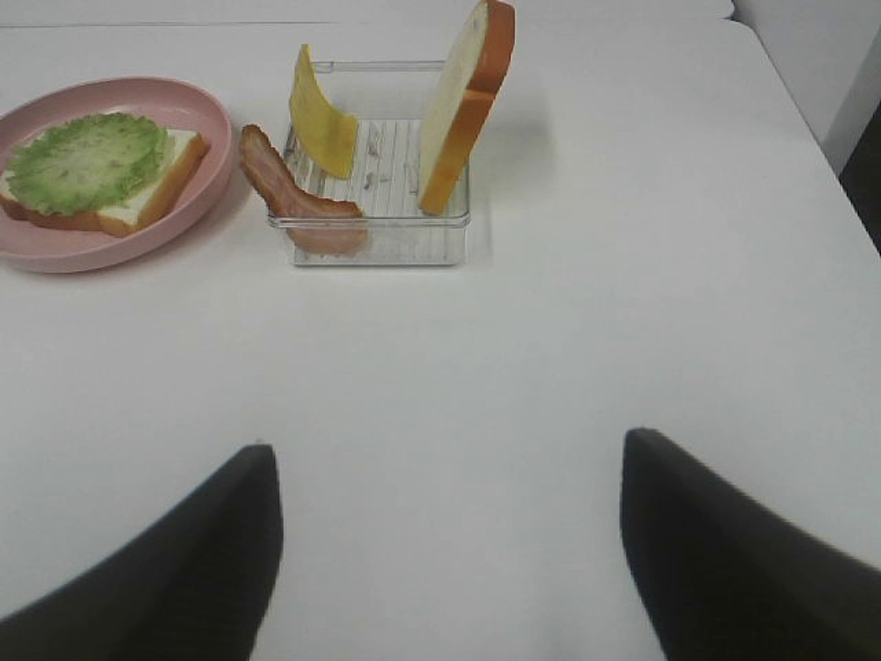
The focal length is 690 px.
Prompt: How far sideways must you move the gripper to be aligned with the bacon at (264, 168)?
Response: Left by 10.4 centimeters.

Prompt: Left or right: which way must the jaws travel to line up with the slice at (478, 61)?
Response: Right.

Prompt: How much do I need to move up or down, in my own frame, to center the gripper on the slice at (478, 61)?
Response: Up by 6.2 centimeters.

